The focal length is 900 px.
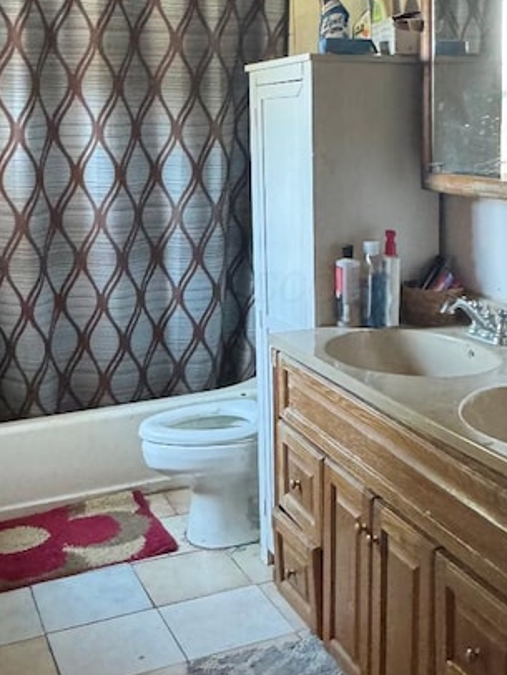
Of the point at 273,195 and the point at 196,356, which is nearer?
the point at 273,195

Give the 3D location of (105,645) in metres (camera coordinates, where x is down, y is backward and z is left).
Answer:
(0.80, -2.46, 0.38)

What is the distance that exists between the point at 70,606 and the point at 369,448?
1.21 meters

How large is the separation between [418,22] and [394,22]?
0.22 feet

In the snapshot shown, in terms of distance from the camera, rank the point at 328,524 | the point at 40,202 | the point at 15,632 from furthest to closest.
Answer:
the point at 40,202 > the point at 15,632 > the point at 328,524

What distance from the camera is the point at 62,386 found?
10.9 feet

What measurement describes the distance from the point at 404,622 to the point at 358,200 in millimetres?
1085

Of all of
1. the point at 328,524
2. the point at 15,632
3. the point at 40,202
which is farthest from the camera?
the point at 40,202

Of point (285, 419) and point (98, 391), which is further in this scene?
point (98, 391)

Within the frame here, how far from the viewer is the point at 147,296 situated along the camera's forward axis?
3348 millimetres

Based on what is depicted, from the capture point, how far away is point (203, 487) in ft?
9.58

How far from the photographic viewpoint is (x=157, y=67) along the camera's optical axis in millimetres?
3181

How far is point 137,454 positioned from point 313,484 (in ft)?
4.28

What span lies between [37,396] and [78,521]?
1.52 ft

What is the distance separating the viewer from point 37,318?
3.25 m

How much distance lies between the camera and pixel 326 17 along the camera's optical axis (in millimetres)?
2520

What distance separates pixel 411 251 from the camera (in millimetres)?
2445

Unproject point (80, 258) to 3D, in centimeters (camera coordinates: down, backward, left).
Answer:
(-28, -325, 60)

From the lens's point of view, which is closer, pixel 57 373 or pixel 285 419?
pixel 285 419

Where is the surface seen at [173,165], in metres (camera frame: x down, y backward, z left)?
(-0.62, -3.27, 0.28)

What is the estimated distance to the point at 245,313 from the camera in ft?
11.4

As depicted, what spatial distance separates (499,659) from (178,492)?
2025 mm

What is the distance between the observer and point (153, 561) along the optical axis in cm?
289
